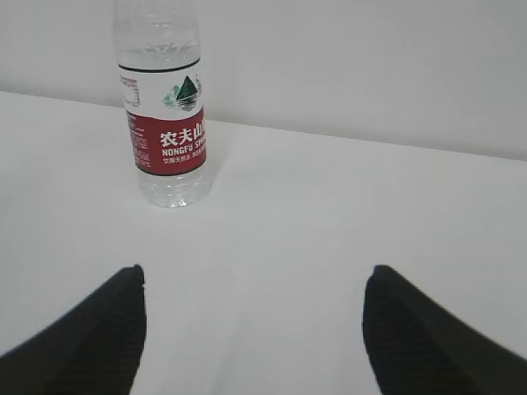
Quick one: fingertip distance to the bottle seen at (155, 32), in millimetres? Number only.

238

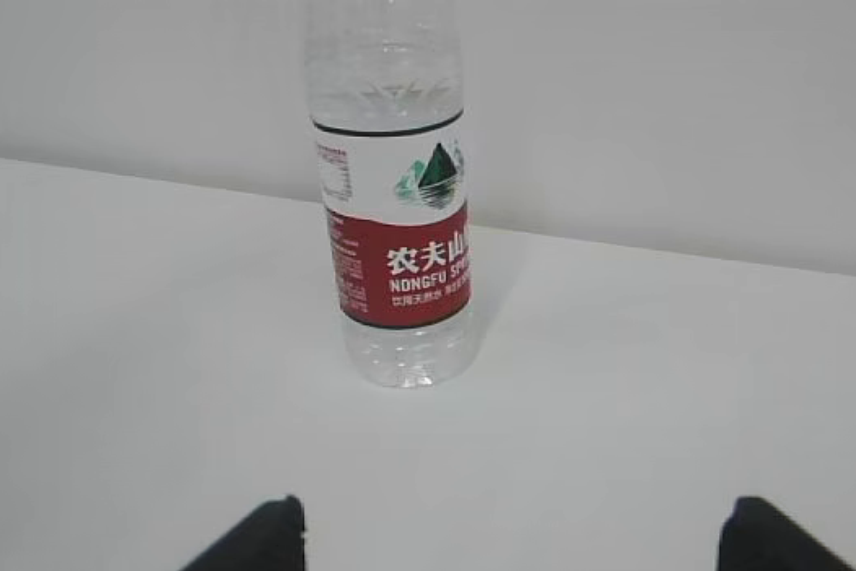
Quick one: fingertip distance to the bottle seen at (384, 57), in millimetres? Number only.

236

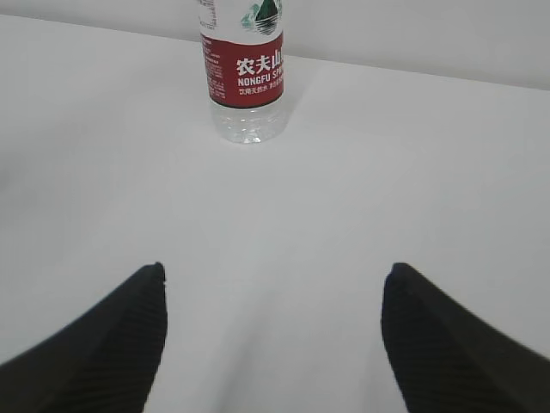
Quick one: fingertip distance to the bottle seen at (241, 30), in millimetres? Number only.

220

